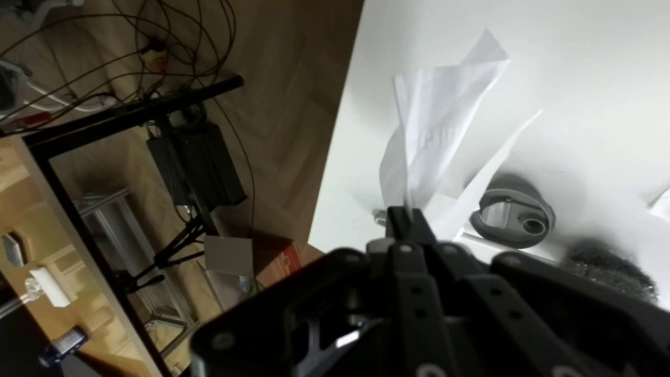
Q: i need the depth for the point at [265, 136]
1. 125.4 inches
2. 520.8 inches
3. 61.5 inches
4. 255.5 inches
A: 3. 61.5 inches
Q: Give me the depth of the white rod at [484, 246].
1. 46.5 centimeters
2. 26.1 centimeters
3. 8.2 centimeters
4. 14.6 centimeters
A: 1. 46.5 centimeters
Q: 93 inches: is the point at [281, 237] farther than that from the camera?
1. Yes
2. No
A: 2. No
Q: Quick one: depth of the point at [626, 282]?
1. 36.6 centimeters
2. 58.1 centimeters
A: 1. 36.6 centimeters
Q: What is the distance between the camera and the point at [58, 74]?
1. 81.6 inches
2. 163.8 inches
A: 1. 81.6 inches
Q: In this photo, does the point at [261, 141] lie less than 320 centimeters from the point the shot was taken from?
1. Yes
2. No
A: 1. Yes
